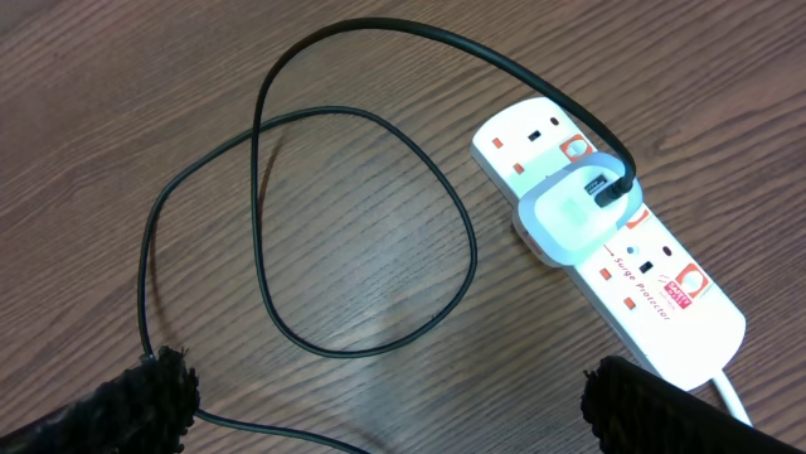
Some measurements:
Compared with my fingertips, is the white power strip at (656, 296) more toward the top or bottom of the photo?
top
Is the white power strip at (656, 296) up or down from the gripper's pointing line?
down
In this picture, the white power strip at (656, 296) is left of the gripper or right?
right
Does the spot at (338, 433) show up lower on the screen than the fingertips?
yes
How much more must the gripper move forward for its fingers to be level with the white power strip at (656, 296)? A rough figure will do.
around 14 centimetres
